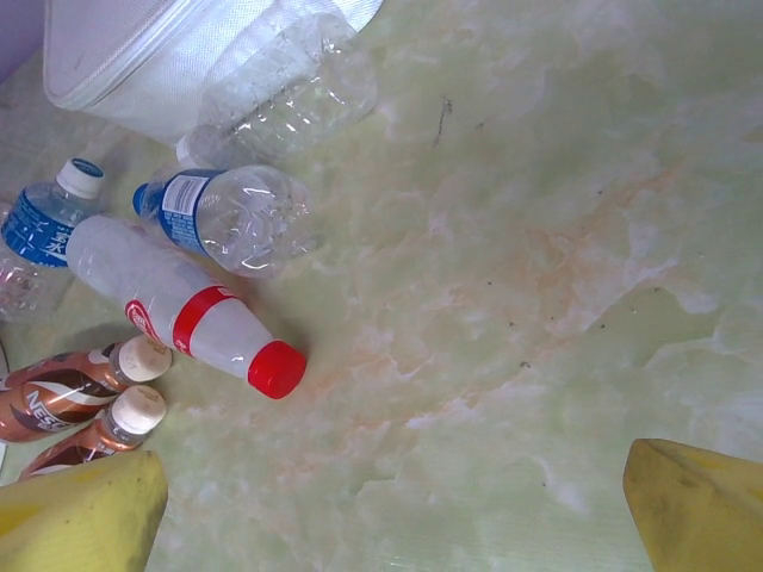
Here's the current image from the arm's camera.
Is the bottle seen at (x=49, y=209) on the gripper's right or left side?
left
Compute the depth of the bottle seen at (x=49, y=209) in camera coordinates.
378 millimeters
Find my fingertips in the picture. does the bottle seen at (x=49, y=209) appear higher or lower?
higher
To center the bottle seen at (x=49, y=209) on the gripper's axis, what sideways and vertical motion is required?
left 278 millimeters, down 28 millimeters
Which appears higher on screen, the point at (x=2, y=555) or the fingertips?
the fingertips
